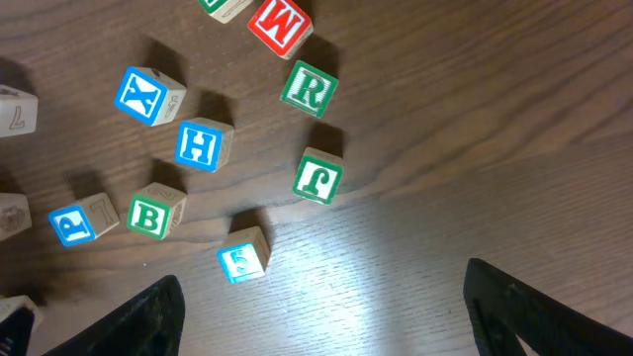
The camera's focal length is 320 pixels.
Which of the green block at (311, 85) or the cube at (244, 250) has the larger y coordinate if y increases upward in the image? Return JSON.
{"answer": "the green block"}
In a top-to-bottom list of what's in the photo, would the cube at (244, 250) be placed ahead of the green block at (311, 85)? Return JSON.
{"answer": "no"}
